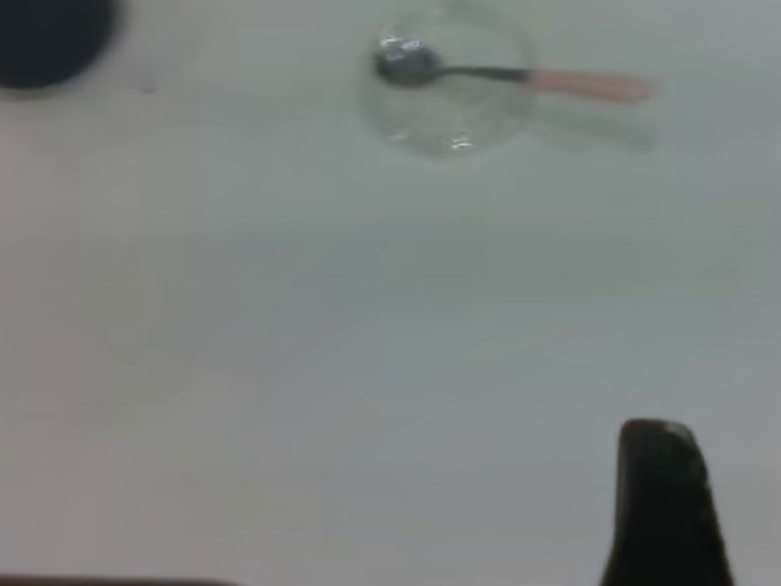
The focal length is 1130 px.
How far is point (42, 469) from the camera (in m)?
0.498
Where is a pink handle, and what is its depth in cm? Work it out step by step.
Position in the image: (611, 86)
Opposite edges: (529, 81), (654, 91)
Size in pixels = √((654 - 529)² + (91 - 81)²) = 125 px
True size ≈ 5.9 cm
Distance from the camera = focal length · true size / size in pixels = 1130 · 5.9 / 125 = 53.3 cm
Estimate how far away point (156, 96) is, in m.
0.578
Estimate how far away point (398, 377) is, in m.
0.493
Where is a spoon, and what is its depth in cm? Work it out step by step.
Position in the image: (404, 62)
Opposite edges: (373, 59), (653, 93)
Size in pixels = √((653 - 373)² + (93 - 59)²) = 282 px
True size ≈ 13.8 cm
Distance from the camera = focal length · true size / size in pixels = 1130 · 13.8 / 282 = 55.3 cm
